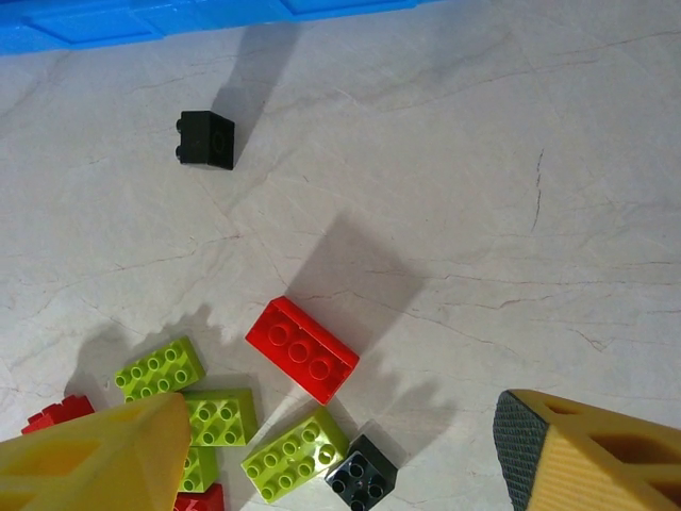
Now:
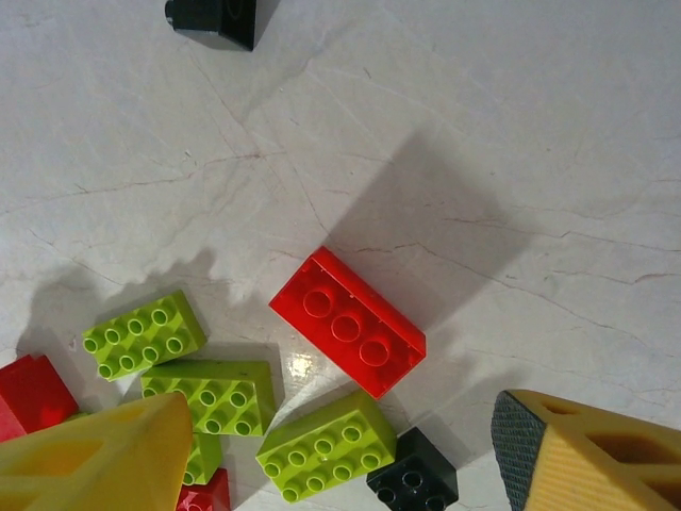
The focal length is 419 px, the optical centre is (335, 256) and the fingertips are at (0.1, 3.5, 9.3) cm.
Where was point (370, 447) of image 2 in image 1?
[324, 447]
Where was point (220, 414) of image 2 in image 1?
[214, 429]
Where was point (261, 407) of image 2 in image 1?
[244, 421]
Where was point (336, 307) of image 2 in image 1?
[291, 337]
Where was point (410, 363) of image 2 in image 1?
[344, 375]
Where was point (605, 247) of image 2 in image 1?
[476, 284]
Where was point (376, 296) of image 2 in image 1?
[319, 328]
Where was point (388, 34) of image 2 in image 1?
[317, 155]
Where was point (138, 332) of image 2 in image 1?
[155, 368]
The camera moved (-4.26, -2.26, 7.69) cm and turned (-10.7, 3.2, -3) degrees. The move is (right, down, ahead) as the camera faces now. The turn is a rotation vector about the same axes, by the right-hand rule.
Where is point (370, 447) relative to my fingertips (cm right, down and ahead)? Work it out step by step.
Same point in image 1: (324, 447)
Lens distortion: small
Without the rotation = (324, 447) rotated by (10.7, -3.2, 3) degrees = (294, 358)
Shift in y = 358 - 447 = -89 px
Pixels from centre = 358 - 256 = 102 px
Depth = (focal length * move down - pixels from centre * move ahead) / shift = (419 * (-2.26) - 102 * 7.69) / (-89) = (-946.94 - 784.38) / (-89) = -1731.32 / (-89) = 19.5 cm
Right of the camera = (x - centre x) * depth / focal length = (370 - 335) * 19.5 / 419 = 1.6 cm
Down from the camera = (y - centre y) * depth / focal length = (447 - 256) * 19.5 / 419 = 8.9 cm
Offset = (right, down, depth) - fingertips = (1.6, 8.9, 19.5) - (0.1, 3.5, 9.3) = (1.5, 5.4, 10.2) cm
If I closed now, would that point be between the fingertips? no
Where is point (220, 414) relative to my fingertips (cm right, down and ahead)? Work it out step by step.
Same point in image 1: (214, 429)
Lens distortion: small
Without the rotation = (214, 429) rotated by (10.7, -3.2, 3) degrees = (189, 338)
Shift in y = 338 - 414 = -76 px
Pixels from centre = 338 - 256 = 82 px
Depth = (focal length * move down - pixels from centre * move ahead) / shift = (419 * (-2.26) - 82 * 7.69) / (-76) = (-946.94 - 630.58) / (-76) = -1577.52 / (-76) = 20.8 cm
Right of the camera = (x - centre x) * depth / focal length = (220 - 335) * 20.8 / 419 = -5.7 cm
Down from the camera = (y - centre y) * depth / focal length = (414 - 256) * 20.8 / 419 = 7.8 cm
Offset = (right, down, depth) - fingertips = (-5.7, 7.8, 20.8) - (0.1, 3.5, 9.3) = (-5.8, 4.3, 11.5) cm
If I closed now, would that point be between the fingertips? no
